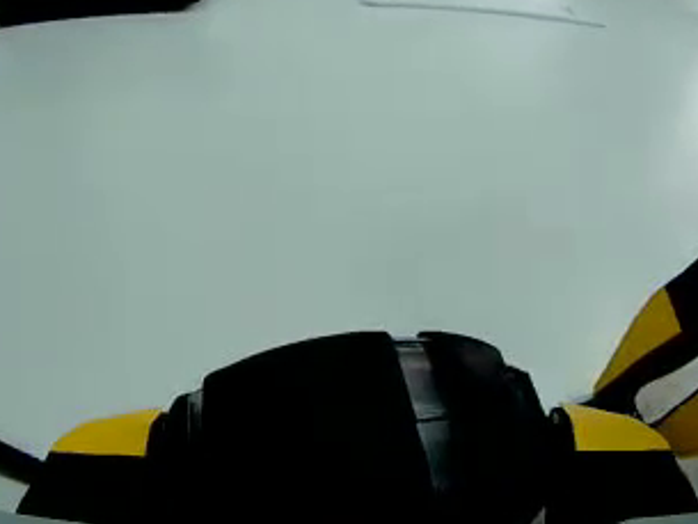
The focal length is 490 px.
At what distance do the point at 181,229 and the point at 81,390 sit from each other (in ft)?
0.298

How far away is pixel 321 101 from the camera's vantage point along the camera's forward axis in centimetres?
30.1

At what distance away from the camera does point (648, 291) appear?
0.214 metres

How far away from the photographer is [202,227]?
221 mm

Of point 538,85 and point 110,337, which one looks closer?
point 110,337

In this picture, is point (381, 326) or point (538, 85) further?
point (538, 85)

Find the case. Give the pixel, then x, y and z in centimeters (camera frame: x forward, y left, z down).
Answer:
[353,472], at (7.1, 0.0, 3.3)

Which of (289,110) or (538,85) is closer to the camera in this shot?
(289,110)

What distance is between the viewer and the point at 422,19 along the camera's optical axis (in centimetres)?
41.8

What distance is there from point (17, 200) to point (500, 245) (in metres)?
0.257

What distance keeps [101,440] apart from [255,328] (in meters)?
0.104

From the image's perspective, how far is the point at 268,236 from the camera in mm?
222

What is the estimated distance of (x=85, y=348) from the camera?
172 mm

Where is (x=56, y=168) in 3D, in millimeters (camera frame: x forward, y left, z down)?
(238, 169, -48)

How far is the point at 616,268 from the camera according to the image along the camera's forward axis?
0.733 feet

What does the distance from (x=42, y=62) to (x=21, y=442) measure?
0.316 m

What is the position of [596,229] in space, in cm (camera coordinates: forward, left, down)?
(24.1, -13.5, -1.4)

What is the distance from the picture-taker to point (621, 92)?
0.364 meters
